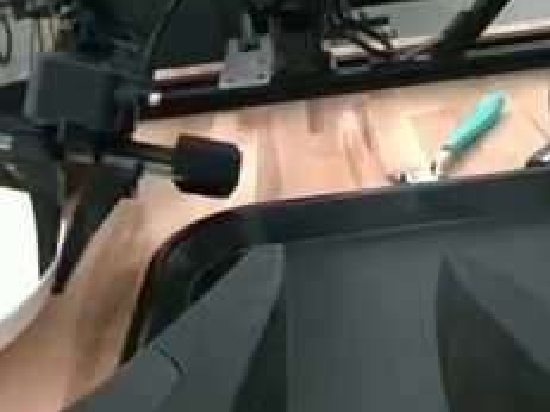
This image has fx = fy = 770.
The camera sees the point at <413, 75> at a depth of seven hundred ninety-five millimetres.
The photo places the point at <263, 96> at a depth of eight hundred two millimetres.
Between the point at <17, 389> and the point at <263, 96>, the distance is four hundred forty-eight millimetres.
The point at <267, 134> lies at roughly seven hundred twenty-five millimetres from the camera.
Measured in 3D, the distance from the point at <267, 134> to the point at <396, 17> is three hundred ninety-nine millimetres.
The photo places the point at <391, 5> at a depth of one thousand one hundred nine millimetres.
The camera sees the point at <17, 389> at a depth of four hundred thirty millimetres.
